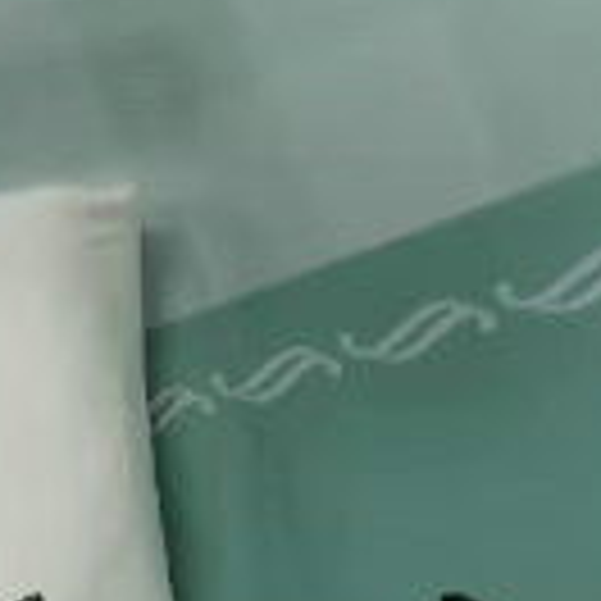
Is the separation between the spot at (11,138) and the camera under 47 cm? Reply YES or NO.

YES

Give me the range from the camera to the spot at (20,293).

Maybe 25.6 cm.

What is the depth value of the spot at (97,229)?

Depth: 24.6 cm.

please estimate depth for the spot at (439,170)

It's roughly 20.8 cm from the lens.

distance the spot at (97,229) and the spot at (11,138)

3.5 cm or so.

